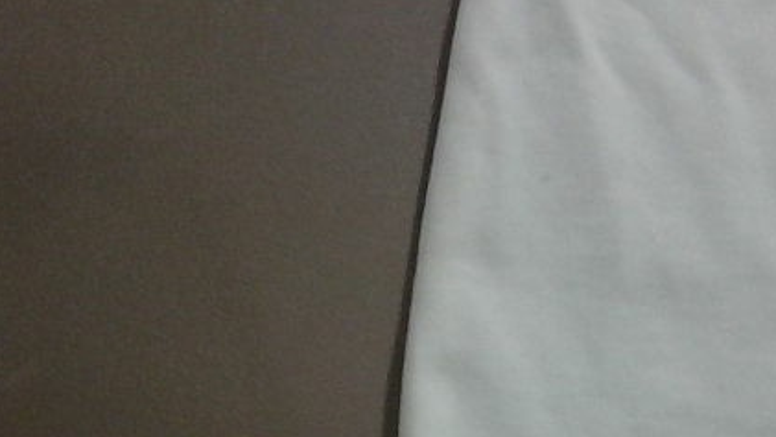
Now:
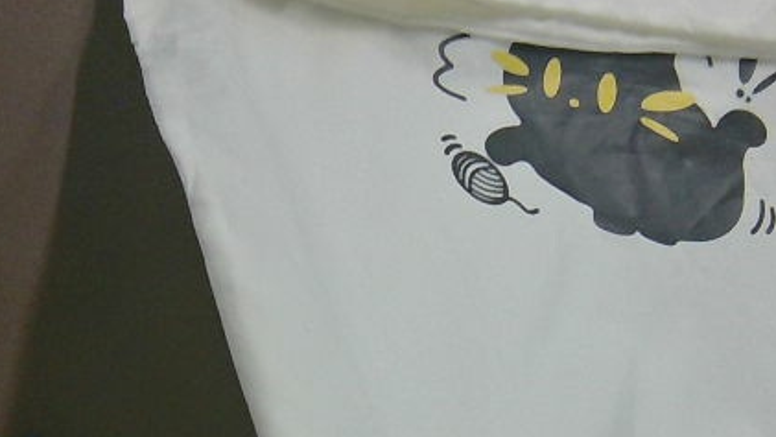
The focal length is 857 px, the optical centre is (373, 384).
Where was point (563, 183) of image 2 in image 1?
out of view
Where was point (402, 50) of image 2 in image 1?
out of view
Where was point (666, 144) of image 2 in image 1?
out of view
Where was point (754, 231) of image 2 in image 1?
out of view
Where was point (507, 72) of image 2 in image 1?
out of view
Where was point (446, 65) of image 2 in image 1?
out of view
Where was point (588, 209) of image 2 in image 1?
out of view
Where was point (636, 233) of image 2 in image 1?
out of view
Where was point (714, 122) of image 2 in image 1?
out of view
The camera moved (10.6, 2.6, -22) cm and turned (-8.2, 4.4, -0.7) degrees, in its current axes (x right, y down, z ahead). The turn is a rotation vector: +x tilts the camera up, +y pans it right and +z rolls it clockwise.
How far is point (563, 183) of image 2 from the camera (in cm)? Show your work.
In image 1: out of view, so can't triangulate
Depth by eye: about 39.4 cm
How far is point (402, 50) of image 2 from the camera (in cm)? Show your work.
In image 1: out of view, so can't triangulate
Depth by eye: about 38.4 cm
